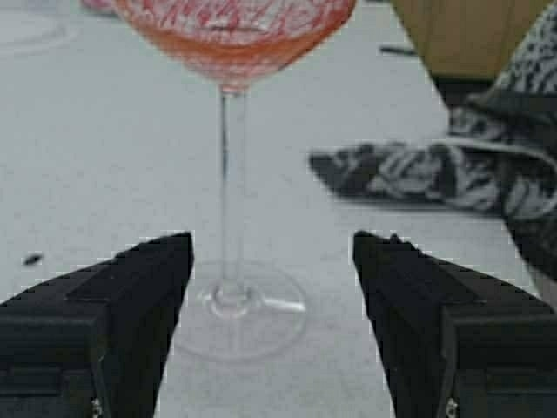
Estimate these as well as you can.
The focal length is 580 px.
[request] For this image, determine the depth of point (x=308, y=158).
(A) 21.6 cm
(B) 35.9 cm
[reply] (B)
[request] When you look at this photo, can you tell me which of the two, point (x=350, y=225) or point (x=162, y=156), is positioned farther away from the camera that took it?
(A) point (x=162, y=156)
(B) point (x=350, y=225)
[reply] (A)
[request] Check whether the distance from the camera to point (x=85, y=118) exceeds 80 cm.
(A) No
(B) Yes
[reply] (A)
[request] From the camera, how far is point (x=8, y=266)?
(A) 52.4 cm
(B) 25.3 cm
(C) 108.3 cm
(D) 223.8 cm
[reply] (B)
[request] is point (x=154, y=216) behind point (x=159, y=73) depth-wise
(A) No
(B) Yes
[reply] (A)
